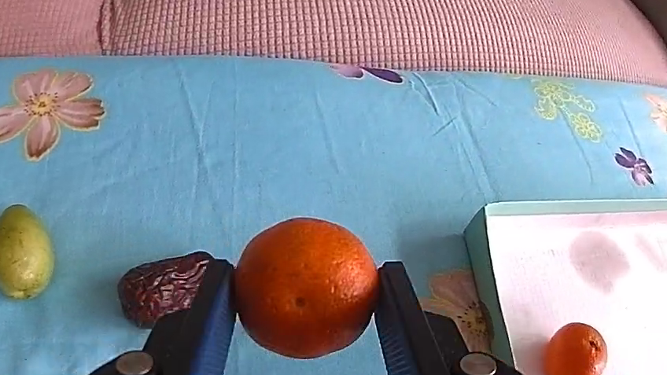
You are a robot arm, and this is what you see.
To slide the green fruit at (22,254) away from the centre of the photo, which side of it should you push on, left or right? right
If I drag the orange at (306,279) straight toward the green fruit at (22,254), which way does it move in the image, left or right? left
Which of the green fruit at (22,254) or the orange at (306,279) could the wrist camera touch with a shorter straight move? the orange
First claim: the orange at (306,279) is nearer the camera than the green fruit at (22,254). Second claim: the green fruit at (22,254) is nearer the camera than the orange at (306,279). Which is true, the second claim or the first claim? the first claim
